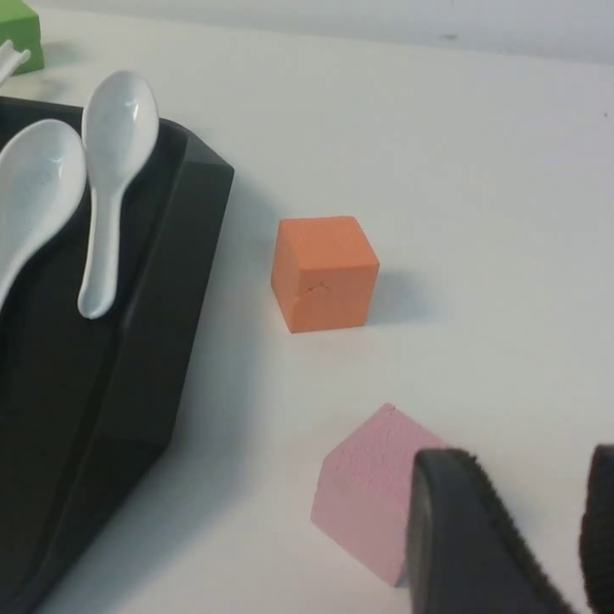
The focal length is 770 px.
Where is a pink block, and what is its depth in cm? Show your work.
Location: (363, 484)
Edge pixels: (350, 553), (400, 412)
Size in the image = √((400 - 350)² + (553 - 412)²) = 150 px
Actual size ≈ 5.0 cm
Depth = focal length · actual size / size in the image = 770 · 5.0 / 150 = 25.7 cm
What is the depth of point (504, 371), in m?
0.327
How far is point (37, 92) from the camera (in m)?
0.515
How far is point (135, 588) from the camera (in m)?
0.251
